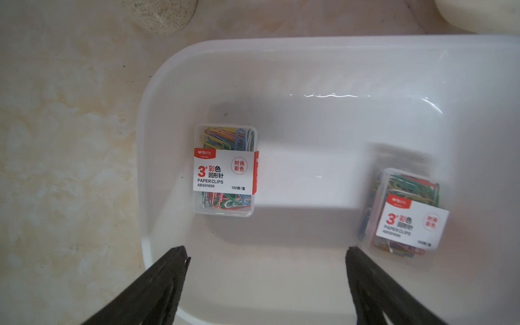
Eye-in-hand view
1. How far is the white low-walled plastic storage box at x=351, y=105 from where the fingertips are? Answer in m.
The separation between the fingertips and the white low-walled plastic storage box at x=351, y=105 measures 0.132 m.
